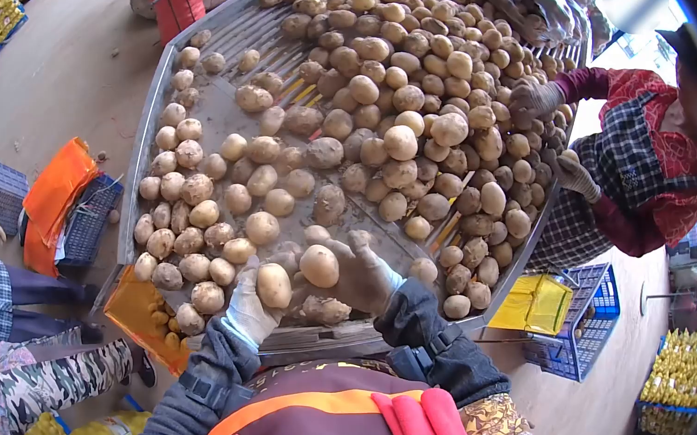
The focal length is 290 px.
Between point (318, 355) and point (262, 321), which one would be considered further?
point (318, 355)

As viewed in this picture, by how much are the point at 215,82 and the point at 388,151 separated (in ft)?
1.42

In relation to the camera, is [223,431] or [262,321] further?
[262,321]

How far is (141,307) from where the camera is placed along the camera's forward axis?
0.68 metres

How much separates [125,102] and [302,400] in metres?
1.82

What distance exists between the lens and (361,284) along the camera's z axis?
15.42 inches

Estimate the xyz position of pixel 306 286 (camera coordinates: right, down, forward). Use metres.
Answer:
(-0.060, 0.101, 0.401)

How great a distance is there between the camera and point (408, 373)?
1.074ft

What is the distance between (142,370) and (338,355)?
1211 millimetres

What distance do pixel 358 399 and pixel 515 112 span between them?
699 mm

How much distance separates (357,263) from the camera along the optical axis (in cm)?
38.3

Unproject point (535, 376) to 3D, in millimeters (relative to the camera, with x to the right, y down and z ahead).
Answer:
(1261, 977, 1329)

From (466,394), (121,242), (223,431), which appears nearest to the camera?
(223,431)

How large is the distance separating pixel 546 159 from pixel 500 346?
1.15 m

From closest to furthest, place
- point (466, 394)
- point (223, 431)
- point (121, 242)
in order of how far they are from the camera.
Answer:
point (223, 431)
point (466, 394)
point (121, 242)

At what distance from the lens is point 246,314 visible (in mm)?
346

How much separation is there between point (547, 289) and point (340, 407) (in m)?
1.40

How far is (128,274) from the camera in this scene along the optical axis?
0.51 metres

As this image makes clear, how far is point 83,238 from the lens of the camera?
0.94 meters

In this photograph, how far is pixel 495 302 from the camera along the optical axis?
1.719ft

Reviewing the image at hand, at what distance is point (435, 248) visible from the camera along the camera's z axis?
0.58m

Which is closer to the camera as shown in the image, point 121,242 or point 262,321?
point 262,321

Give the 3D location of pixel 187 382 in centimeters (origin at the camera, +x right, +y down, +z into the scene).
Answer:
(-20.0, 21.3, 27.6)
